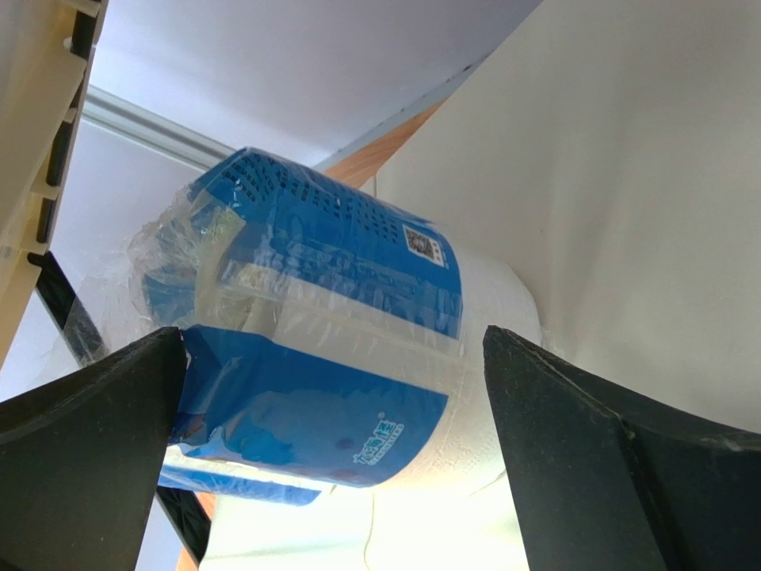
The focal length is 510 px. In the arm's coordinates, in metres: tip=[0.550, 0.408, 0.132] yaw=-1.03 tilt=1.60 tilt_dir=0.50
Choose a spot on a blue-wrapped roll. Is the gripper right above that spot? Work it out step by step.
Blue-wrapped roll: pixel (309, 358)
Going straight down, the gripper lands at: (331, 342)
Gap right in the image ~ 0.001 m
Gap up in the image ~ -0.009 m
Image right, in the arm's axes = (cos(yaw), sin(yaw)) = (cos(-1.03), sin(-1.03)) = (0.515, -0.857)
Image up, in the arm's axes = (-sin(yaw), cos(yaw)) = (0.857, 0.515)
Move = gap right * image right + gap up * image up = 0.001 * (0.515, -0.857) + (-0.009) * (0.857, 0.515) = (-0.007, -0.005) m
Goal = tip + move = (0.550, 0.408) + (-0.007, -0.005) = (0.543, 0.403) m
Length of the move = sqrt((-0.007)**2 + (-0.005)**2) = 0.009 m
Lined up (within 0.02 m)? 0.009 < 0.02, so yes
